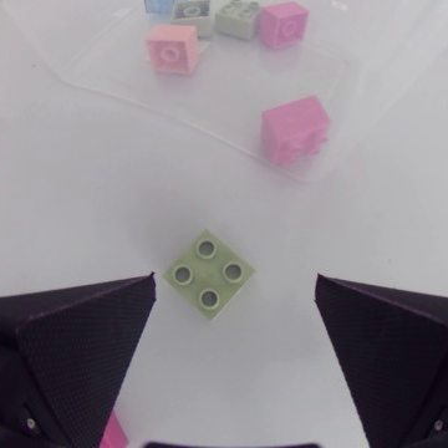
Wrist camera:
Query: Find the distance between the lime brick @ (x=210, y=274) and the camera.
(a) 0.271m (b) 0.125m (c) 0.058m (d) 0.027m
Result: (b)
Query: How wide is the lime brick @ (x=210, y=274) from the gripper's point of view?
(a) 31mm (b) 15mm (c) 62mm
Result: (a)
